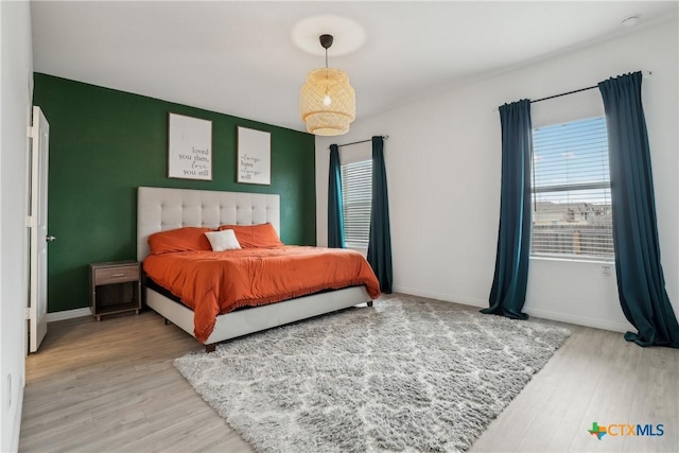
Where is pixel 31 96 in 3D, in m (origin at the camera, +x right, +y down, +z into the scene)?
(-2.70, -1.14, 3.00)

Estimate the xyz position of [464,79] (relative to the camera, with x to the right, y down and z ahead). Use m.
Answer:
(1.36, -1.61, 3.74)

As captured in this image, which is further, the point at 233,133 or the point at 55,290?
the point at 233,133

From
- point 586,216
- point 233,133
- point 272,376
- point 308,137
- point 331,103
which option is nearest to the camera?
point 272,376

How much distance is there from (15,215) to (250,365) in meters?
1.53

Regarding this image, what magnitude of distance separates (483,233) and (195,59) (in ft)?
11.2

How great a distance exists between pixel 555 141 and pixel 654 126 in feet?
2.35

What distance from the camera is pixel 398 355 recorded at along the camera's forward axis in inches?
97.5

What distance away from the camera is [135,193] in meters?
4.04

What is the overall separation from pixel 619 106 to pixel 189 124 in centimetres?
454

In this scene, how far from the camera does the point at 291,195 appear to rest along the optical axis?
5613 millimetres

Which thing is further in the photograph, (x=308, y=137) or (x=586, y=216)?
(x=308, y=137)

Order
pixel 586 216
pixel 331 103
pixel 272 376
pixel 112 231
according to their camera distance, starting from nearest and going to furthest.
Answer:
pixel 272 376, pixel 331 103, pixel 586 216, pixel 112 231

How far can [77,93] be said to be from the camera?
363 cm

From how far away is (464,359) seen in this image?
240cm

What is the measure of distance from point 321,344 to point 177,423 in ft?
3.96

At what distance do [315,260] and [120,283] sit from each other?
2.32 meters

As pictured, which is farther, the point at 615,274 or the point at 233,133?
the point at 233,133

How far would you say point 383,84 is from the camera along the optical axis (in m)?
3.83

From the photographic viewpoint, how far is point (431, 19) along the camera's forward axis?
259 centimetres

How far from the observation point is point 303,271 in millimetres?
3219

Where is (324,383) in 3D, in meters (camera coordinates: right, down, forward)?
(-0.09, 0.95, 2.07)

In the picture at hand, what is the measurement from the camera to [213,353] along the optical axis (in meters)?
2.56
